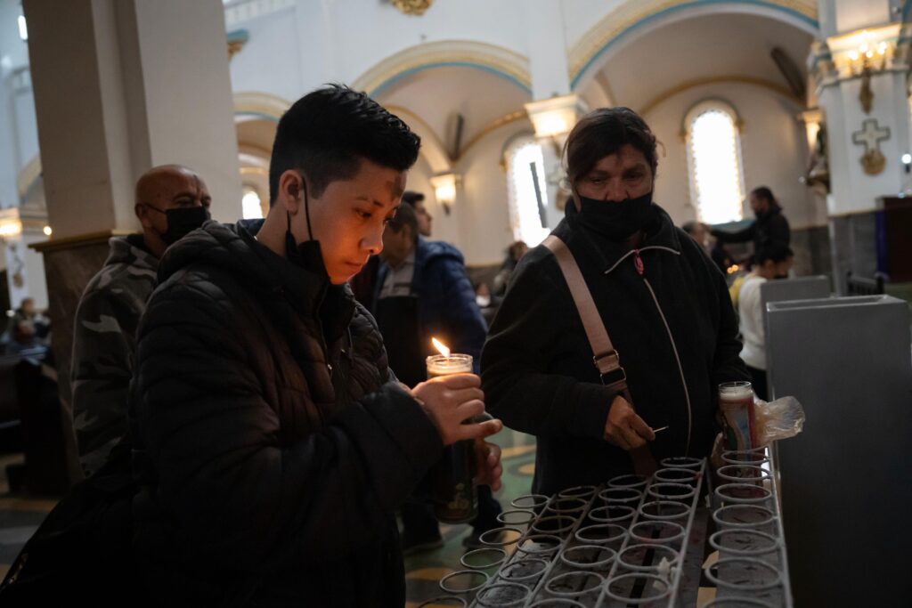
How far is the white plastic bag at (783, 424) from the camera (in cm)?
183.9
